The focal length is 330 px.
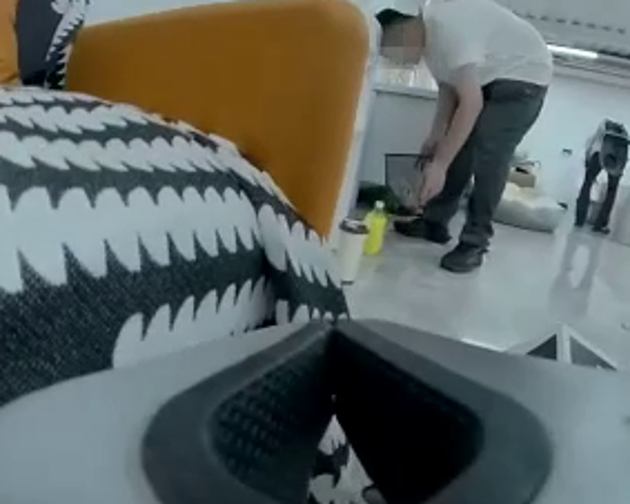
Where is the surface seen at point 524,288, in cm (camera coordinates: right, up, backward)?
(84.7, -18.7, -127.3)

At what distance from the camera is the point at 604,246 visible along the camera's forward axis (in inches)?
97.10

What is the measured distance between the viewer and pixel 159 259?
0.162 meters

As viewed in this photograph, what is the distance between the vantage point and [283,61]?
0.871 ft

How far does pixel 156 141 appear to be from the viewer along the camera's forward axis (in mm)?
225

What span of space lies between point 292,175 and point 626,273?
2459 millimetres

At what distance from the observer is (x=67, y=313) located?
0.121m

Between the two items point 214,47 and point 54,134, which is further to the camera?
point 214,47

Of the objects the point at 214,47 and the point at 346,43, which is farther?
the point at 214,47

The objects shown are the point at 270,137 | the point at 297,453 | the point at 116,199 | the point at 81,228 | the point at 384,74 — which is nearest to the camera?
the point at 297,453

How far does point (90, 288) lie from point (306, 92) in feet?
0.732

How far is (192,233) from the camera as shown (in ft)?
0.607

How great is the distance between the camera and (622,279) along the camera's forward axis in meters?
1.581

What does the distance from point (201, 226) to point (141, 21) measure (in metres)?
0.374

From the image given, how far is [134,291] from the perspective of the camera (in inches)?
5.91

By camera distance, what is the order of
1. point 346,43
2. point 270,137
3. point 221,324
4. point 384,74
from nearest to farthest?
point 221,324
point 346,43
point 270,137
point 384,74

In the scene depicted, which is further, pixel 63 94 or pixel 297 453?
pixel 63 94

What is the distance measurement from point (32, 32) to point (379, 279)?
1103mm

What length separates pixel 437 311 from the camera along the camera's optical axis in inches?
38.86

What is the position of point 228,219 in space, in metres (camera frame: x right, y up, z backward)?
(-0.056, 0.019, -0.213)

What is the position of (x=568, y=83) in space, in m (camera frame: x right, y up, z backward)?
(4.543, 2.721, -4.500)

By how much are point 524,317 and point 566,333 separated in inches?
39.86

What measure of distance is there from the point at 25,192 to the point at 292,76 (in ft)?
0.736
